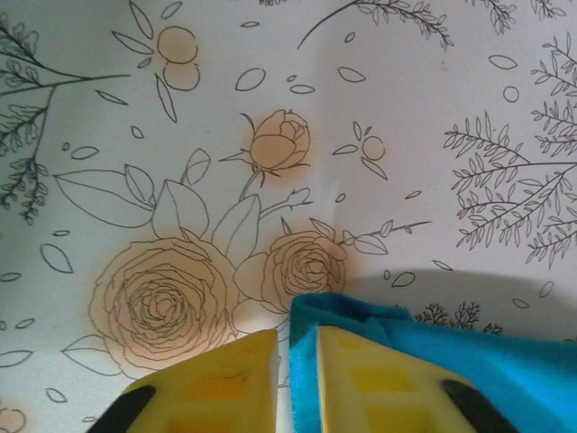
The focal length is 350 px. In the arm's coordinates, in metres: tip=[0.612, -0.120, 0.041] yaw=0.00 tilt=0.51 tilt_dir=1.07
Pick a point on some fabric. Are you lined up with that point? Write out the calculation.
Fabric: at (527, 376)
Where the gripper would land: (289, 333)
Gap right in the picture ≈ 0.076 m
Gap up in the picture ≈ -0.019 m
Picture right, in the arm's axes = (cos(yaw), sin(yaw)) = (cos(0.00), sin(0.00)) = (1.000, 0.000)
Picture up, in the arm's axes = (-sin(yaw), cos(yaw)) = (0.000, 1.000)
Move = gap right × picture right + gap up × picture up = 0.076 × (1.000, 0.000) + (-0.019) × (0.000, 1.000) = (0.076, -0.019) m
Target = tip + move = (0.612, -0.120) + (0.076, -0.019) = (0.688, -0.139) m
Distance to move = √(0.076² + (-0.019)²) = 0.078 m
Lined up (within 0.02 m)? 0.078 ≥ 0.02, so no
